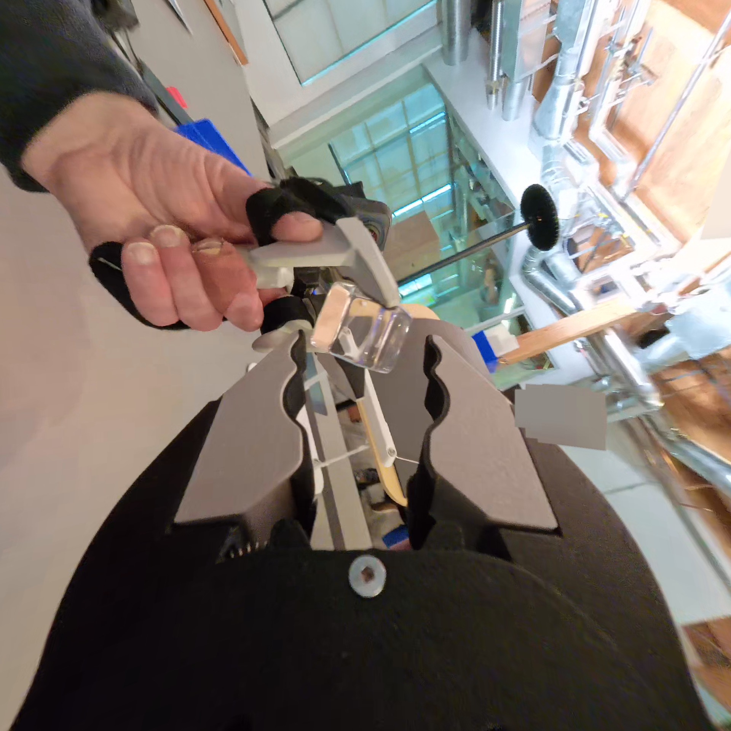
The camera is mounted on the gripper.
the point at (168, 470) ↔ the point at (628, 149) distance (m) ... 4.4
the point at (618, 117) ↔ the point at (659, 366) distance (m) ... 2.4
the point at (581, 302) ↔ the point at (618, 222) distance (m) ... 0.7
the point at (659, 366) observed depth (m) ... 2.6
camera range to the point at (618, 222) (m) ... 2.6
